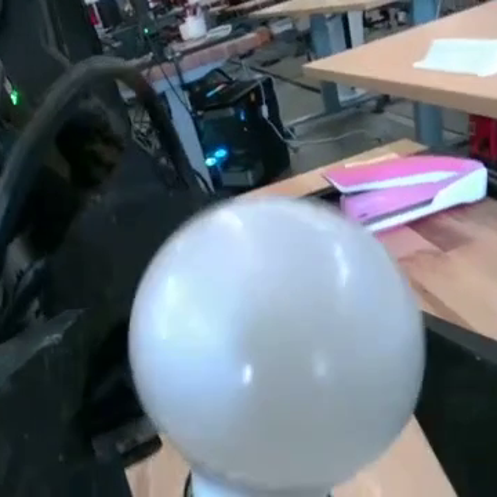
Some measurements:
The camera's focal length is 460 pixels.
<question>how far sideways is the bulb near (276,349) from the tool tip
Measure in centimetres. Positive means right.</question>
<answer>0.2</answer>
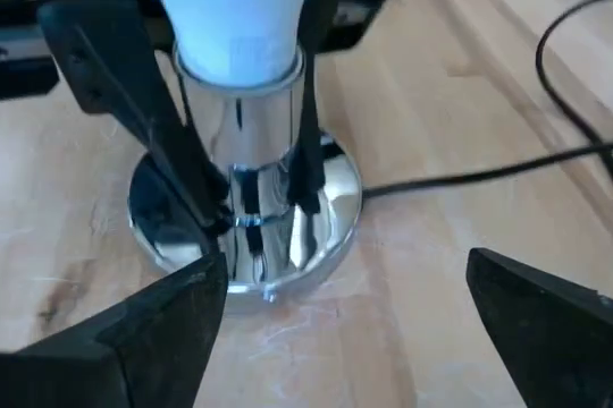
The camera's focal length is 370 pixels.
<question>how far sideways is the bulb near (235,34) from the tool tip
Measure in centimetres. Use signs: + is right.</question>
<answer>-3.1</answer>
